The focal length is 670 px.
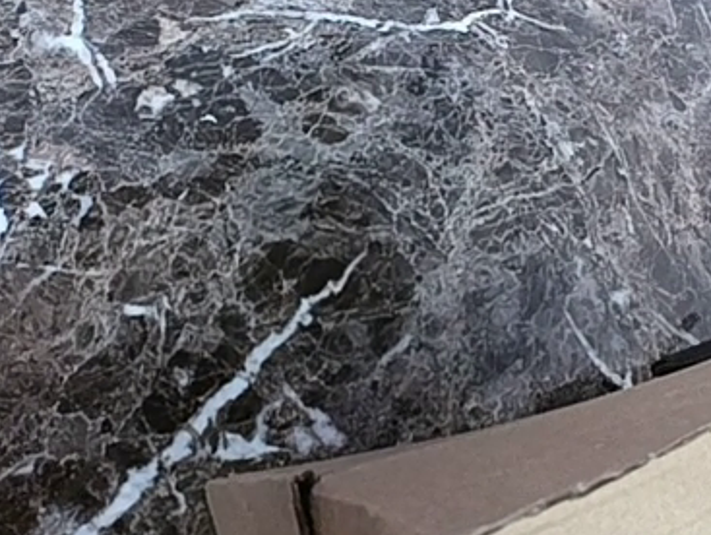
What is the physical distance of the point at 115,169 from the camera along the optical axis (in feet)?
0.730

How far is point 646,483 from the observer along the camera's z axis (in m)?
0.140

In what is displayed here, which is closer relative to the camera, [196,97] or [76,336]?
[76,336]

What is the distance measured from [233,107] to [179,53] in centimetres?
3.3

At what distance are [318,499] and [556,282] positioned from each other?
0.204m

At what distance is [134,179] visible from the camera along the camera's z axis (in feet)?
0.734

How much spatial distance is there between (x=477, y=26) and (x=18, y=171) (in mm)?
241

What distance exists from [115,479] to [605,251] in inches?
9.44

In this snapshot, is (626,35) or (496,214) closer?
(496,214)

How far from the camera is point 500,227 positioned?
11.20 inches

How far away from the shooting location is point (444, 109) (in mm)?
298

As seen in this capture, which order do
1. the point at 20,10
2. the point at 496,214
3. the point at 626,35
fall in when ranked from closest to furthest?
1. the point at 20,10
2. the point at 496,214
3. the point at 626,35

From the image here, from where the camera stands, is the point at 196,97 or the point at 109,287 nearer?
the point at 109,287

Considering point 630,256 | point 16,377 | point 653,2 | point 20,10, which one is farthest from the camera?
point 653,2

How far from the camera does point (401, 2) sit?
0.316 meters

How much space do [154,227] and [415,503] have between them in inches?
6.12

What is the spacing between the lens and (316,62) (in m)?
0.277

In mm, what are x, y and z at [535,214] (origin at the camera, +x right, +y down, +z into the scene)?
(83, -24, 297)

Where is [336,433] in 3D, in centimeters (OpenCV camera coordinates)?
(-0.7, 5.6, 22.0)

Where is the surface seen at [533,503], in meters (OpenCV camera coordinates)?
(0.026, 0.035, 0.091)

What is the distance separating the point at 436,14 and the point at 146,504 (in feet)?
0.871

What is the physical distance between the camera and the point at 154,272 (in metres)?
0.215

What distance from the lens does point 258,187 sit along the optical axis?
243mm
